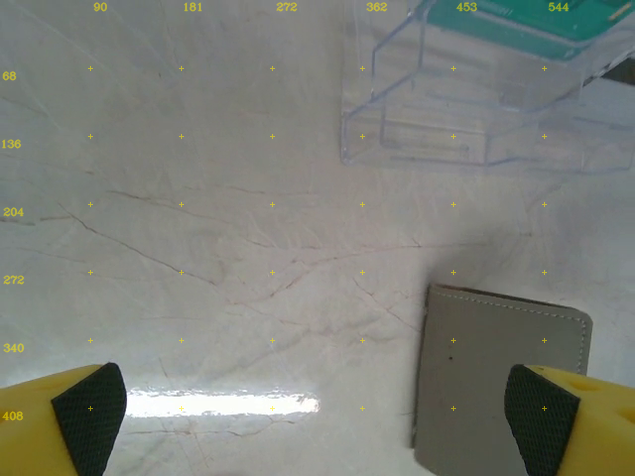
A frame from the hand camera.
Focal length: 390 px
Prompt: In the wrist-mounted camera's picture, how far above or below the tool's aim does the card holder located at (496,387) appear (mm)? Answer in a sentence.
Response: For the arm to point straight at the card holder located at (496,387), its up/down shift in the gripper's own frame is 77 millimetres down.

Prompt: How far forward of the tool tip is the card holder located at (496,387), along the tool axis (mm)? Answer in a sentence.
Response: Moving straight along its axis, the tool tip reaches the level of the card holder located at (496,387) after 71 millimetres.

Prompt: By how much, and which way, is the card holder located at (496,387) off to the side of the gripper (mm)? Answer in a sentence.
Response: For the fingers to line up with the card holder located at (496,387), the hand should shift 90 millimetres to the right.

